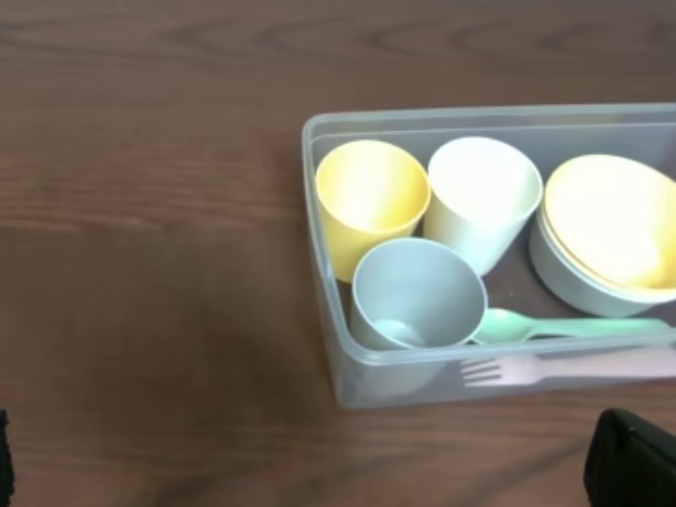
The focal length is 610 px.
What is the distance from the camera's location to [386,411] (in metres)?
0.40

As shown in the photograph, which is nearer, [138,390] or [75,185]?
[138,390]

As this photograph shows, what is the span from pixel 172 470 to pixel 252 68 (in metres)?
0.38

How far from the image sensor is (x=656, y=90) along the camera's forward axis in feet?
2.08

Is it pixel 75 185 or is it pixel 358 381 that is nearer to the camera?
pixel 358 381

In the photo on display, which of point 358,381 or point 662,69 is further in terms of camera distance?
point 662,69

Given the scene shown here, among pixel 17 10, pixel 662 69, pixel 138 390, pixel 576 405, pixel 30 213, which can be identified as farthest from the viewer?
pixel 662 69

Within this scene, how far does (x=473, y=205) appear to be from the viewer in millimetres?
423

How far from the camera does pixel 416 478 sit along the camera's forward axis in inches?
14.83

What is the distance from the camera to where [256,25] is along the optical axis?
0.62 m

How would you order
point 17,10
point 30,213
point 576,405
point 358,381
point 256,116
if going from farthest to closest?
1. point 17,10
2. point 256,116
3. point 30,213
4. point 576,405
5. point 358,381

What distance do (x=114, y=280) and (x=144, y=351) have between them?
62mm

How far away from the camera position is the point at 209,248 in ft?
1.49

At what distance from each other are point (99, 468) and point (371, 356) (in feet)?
0.59

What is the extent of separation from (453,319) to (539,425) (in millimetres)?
96

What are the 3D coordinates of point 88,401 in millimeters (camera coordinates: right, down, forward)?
(-158, 94, 375)

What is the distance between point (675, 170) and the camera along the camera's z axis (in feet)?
1.59

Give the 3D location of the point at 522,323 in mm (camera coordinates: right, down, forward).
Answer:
(128, 49, 438)

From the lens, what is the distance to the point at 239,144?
1.707 feet

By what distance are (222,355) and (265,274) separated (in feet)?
0.23

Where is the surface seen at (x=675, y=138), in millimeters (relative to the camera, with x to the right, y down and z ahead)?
(255, -88, 474)

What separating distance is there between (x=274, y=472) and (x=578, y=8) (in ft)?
2.04

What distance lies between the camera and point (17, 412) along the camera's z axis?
14.36 inches
